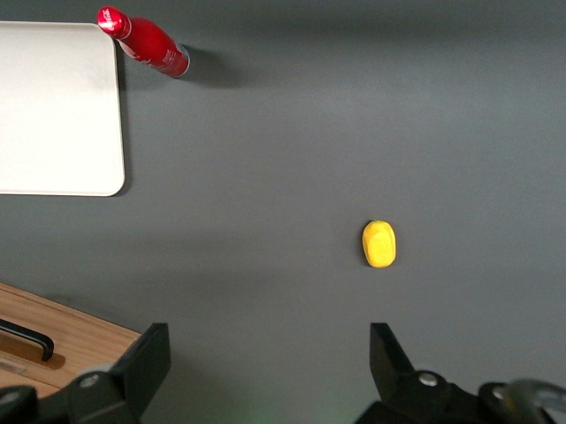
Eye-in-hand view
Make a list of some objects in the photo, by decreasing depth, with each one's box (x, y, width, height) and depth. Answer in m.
- wooden drawer box: [0, 284, 140, 114]; 0.554 m
- white tray: [0, 21, 125, 175]; 0.554 m
- yellow computer mouse: [363, 221, 33, 47]; 0.538 m
- red bottle: [97, 6, 93, 72]; 0.392 m

